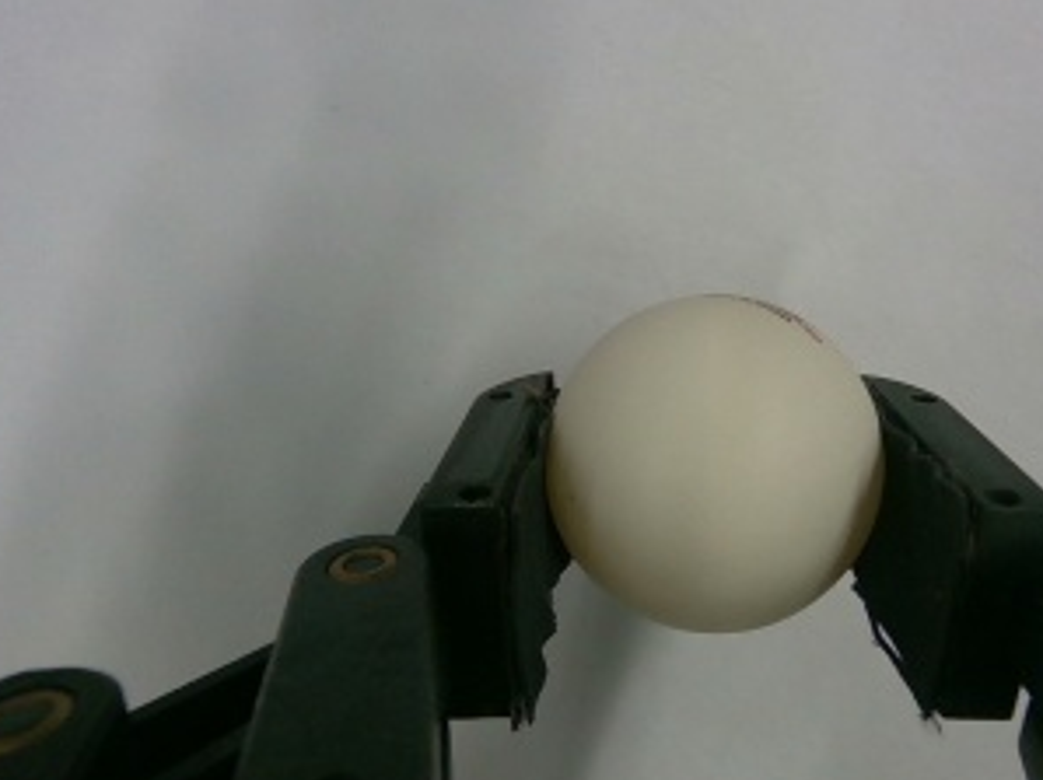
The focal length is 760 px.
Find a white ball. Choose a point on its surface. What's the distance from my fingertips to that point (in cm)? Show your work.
Where the fingertips would meet: at (698, 463), depth ≈ 11.4 cm
White ball: at (712, 459), depth ≈ 6.9 cm
Forward = object depth - fingertip depth = 6.9 - 11.4 = -4.5 cm
Right of the fingertips ≈ -0.2 cm
Down from the fingertips ≈ -0.3 cm
Distance = √(forward² + right² + down²) = √((-4.5)² + (-0.2)² + (-0.3)²) = 4.5 cm
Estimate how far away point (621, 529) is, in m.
0.07
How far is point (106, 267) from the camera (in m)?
0.14
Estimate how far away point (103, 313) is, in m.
0.14
